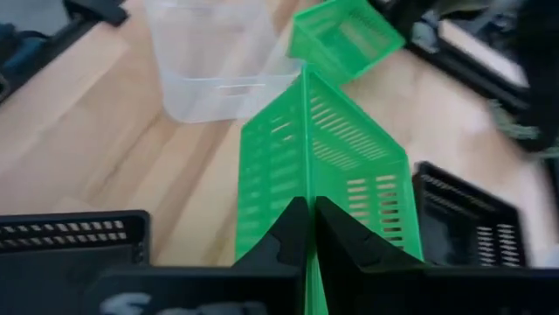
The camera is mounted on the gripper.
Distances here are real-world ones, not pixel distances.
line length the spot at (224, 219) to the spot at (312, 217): 195 mm
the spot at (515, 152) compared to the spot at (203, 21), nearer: the spot at (203, 21)
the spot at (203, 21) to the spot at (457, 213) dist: 424 mm
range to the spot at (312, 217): 94 mm
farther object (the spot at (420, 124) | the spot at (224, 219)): the spot at (420, 124)
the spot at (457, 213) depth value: 372 mm
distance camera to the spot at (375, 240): 70 mm
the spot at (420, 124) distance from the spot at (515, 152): 210 mm
